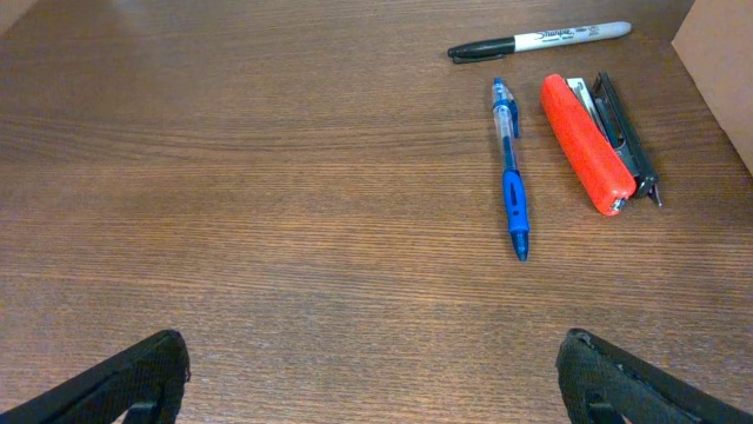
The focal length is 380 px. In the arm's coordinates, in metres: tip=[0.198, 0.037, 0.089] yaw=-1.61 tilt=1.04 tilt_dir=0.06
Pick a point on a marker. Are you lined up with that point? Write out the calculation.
Marker: at (490, 48)
Where the gripper would land if lowered vertically: (409, 402)
Offset right in the image ≈ 0.072 m
Offset up in the image ≈ 0.245 m
Image right, in the arm's axes = (cos(yaw), sin(yaw)) = (cos(-1.61), sin(-1.61)) = (-0.039, -0.999)
Image up, in the arm's axes = (-sin(yaw), cos(yaw)) = (0.999, -0.039)
Move = offset right * image right + offset up * image up = 0.072 * (-0.039, -0.999) + 0.245 * (0.999, -0.039) = (0.242, -0.081) m
New position = tip + move = (0.198, 0.037) + (0.242, -0.081) = (0.440, -0.044) m
Distance to move = sqrt(0.242^2 + (-0.081)^2) = 0.255 m
Lined up (within 0.02 m)? 0.255 >= 0.02, so no
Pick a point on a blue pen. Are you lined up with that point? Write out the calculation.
Blue pen: at (506, 107)
Where the gripper would land if lowered vertically: (409, 402)
Offset right in the image ≈ 0.073 m
Offset up in the image ≈ 0.179 m
Image right, in the arm's axes = (cos(yaw), sin(yaw)) = (cos(-1.61), sin(-1.61)) = (-0.039, -0.999)
Image up, in the arm's axes = (-sin(yaw), cos(yaw)) = (0.999, -0.039)
Move = offset right * image right + offset up * image up = 0.073 * (-0.039, -0.999) + 0.179 * (0.999, -0.039) = (0.176, -0.080) m
New position = tip + move = (0.198, 0.037) + (0.176, -0.080) = (0.374, -0.043) m
Distance to move = sqrt(0.176^2 + (-0.080)^2) = 0.193 m
Lined up (within 0.02 m)? 0.193 >= 0.02, so no
